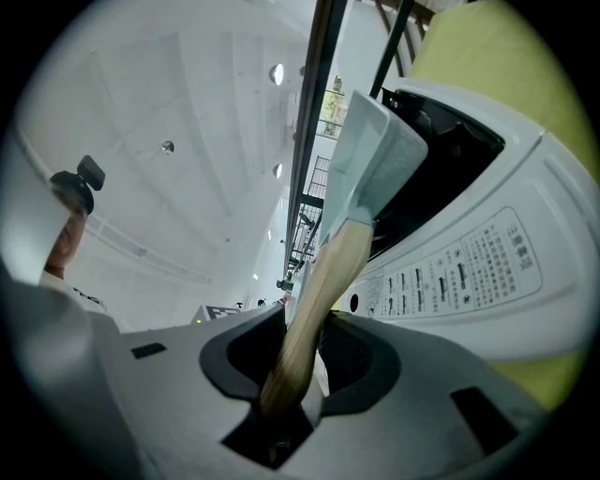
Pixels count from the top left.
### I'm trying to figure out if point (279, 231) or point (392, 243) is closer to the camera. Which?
Point (392, 243) is in front.

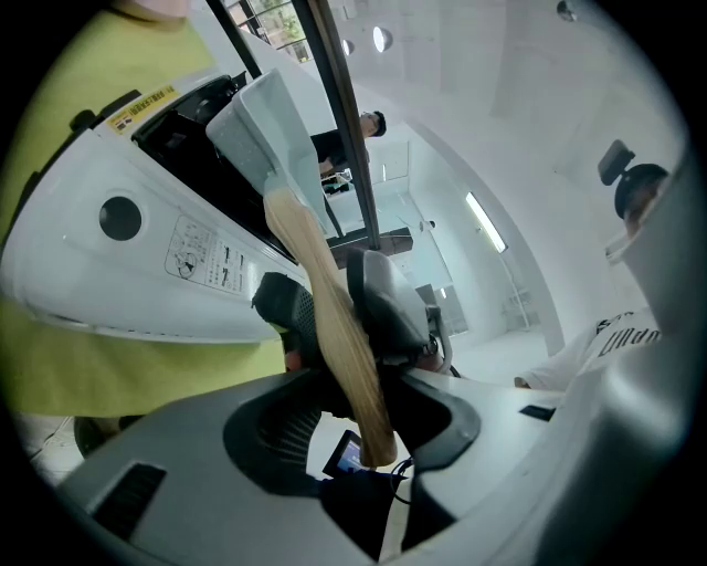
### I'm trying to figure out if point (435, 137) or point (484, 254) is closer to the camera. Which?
Point (435, 137) is in front.

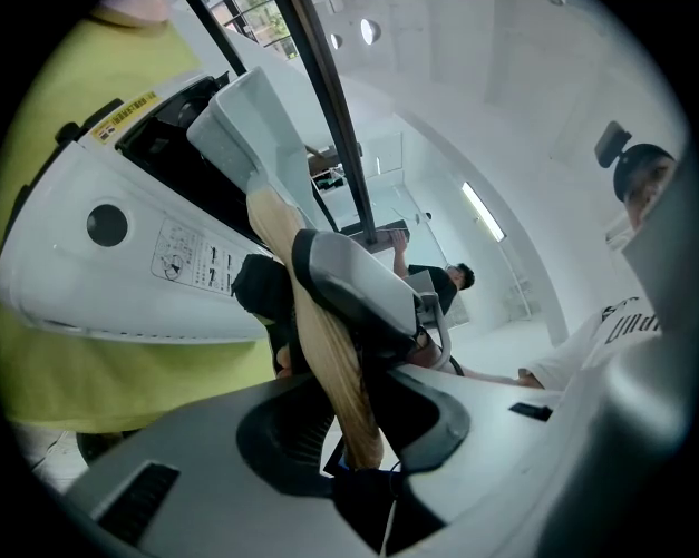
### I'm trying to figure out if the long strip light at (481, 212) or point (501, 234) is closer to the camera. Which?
Point (501, 234) is in front.

